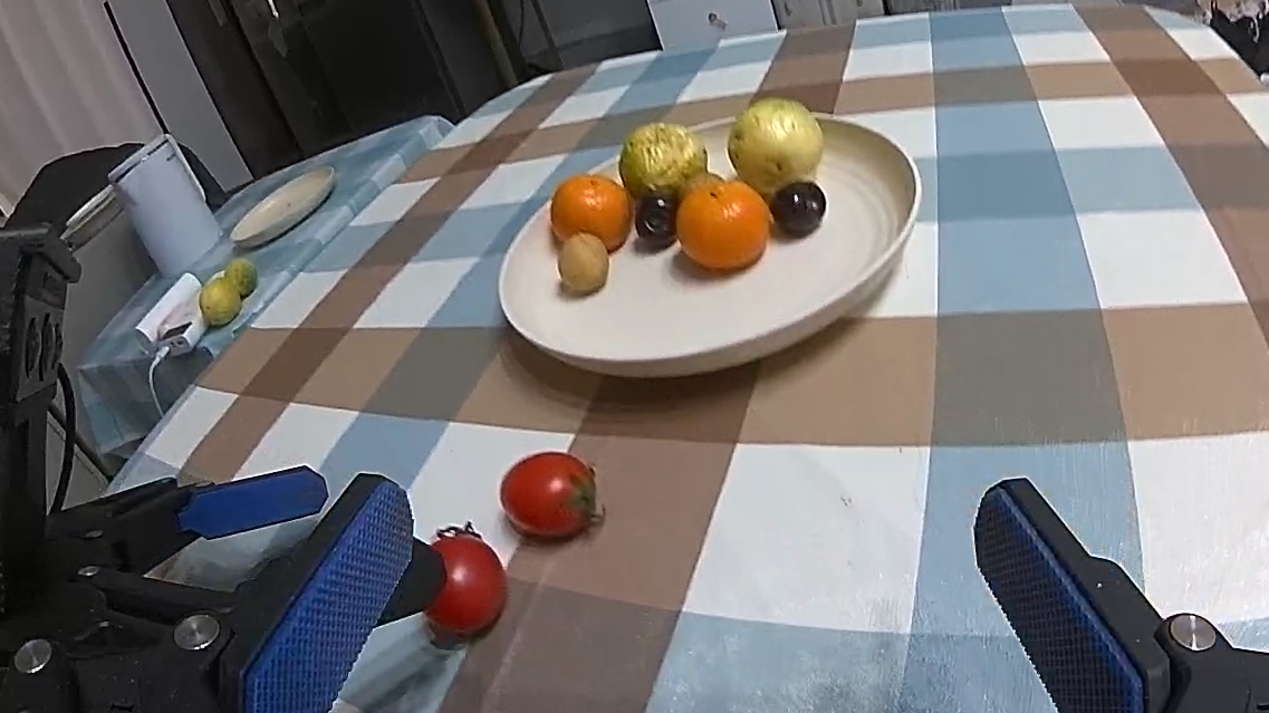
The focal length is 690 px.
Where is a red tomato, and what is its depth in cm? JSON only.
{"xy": [547, 493], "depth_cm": 20.9}
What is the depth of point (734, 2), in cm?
186.3
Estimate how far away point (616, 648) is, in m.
0.18
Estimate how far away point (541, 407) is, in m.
0.28
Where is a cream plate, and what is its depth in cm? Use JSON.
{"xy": [292, 202], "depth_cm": 93.9}
